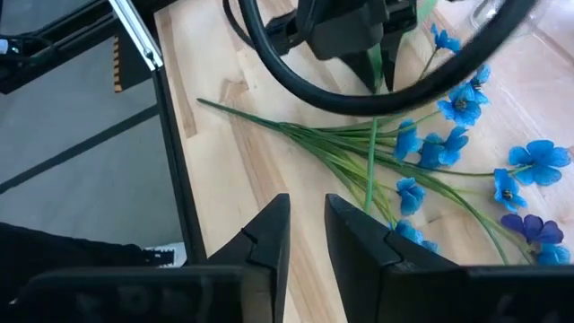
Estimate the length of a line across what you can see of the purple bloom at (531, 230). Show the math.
Real size ≈ 2.0 cm
Endpoints: (531, 241), (533, 216)
Size in the image = √((533 − 531)² + (241 − 216)²) = 25 px
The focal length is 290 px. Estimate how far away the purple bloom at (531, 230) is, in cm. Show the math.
Depth = focal length × real size / size in the image = 290 × 2.0 / 25 = 23.2 cm
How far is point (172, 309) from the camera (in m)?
0.036
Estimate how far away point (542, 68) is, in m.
0.258
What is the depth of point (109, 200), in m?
1.355
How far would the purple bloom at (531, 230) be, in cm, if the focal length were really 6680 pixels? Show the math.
Depth = focal length × real size / size in the image = 6680 × 2.0 / 25 = 534.4 cm
